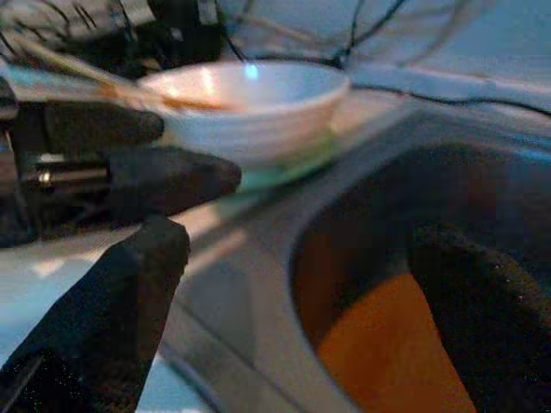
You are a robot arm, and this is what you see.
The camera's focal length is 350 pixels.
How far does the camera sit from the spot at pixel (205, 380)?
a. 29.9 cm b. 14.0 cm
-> b.
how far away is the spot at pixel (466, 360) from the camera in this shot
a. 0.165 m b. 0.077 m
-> b.
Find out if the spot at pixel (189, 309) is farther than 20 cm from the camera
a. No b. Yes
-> a.
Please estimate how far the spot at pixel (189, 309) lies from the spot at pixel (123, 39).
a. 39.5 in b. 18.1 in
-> b.
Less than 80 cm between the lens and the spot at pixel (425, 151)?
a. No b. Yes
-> b.
